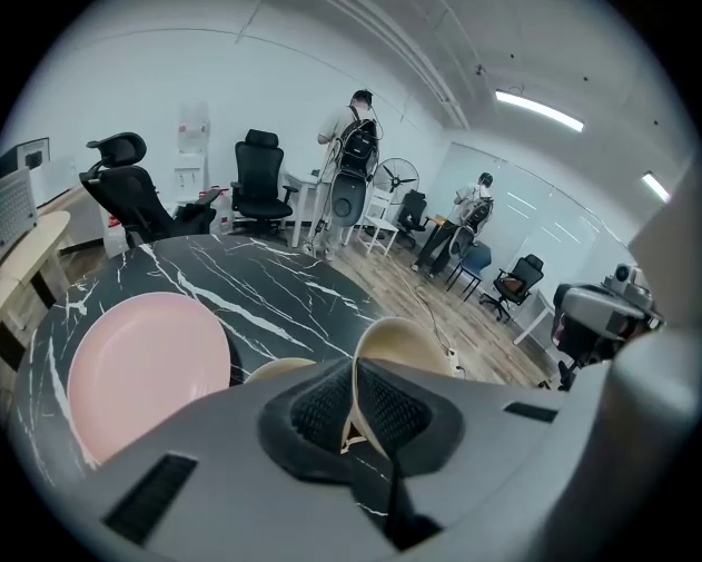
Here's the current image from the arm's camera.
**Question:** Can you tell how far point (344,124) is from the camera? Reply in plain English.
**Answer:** Relative to the camera, point (344,124) sits at a depth of 3.3 ft.

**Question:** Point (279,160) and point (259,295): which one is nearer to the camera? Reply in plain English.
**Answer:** Between point (259,295) and point (279,160), the nearer to the camera turns out to be point (259,295).

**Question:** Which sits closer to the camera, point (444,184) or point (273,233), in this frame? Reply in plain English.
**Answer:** Of point (444,184) and point (273,233), the camera is closer to point (273,233).

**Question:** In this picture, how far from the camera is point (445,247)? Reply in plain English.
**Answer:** The distance from the camera to point (445,247) comes out to 7.2 ft.

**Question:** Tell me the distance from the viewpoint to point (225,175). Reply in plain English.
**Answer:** Along the camera's viewing axis, point (225,175) is 4.2 ft out.

